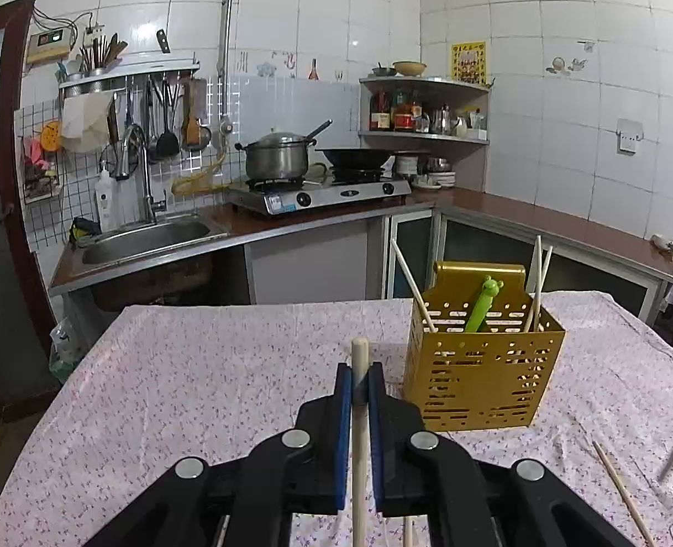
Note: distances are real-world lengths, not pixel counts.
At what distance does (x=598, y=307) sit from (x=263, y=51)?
5.382 ft

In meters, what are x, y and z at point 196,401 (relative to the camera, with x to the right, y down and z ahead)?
(-0.169, 0.150, 0.363)

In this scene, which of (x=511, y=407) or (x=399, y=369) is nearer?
(x=511, y=407)

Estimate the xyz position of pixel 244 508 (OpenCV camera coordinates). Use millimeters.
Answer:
(-19, 45, 53)

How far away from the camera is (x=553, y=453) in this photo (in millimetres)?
277

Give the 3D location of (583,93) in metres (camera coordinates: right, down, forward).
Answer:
(1.209, -0.937, 1.200)

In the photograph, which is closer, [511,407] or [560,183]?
[511,407]

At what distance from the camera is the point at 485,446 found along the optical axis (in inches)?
11.84

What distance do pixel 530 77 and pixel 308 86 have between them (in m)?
1.191

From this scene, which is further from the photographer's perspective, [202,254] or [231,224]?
[231,224]

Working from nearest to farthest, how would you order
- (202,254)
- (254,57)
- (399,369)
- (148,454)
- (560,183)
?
(148,454) → (399,369) → (202,254) → (254,57) → (560,183)

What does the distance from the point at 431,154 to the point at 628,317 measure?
170.0 centimetres

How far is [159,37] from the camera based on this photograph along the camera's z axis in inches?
40.67

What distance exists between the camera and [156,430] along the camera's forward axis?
0.317 metres

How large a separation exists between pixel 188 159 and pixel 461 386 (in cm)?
138.5

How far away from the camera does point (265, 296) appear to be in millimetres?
1148

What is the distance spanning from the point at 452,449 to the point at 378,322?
46.6 cm

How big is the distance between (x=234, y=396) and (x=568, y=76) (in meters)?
1.941

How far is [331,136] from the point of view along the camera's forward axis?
5.729ft

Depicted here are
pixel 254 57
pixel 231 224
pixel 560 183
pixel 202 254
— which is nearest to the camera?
pixel 202 254

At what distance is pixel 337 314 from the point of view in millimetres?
560

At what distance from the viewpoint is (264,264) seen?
1111 millimetres

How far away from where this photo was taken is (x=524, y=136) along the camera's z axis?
155.5 cm
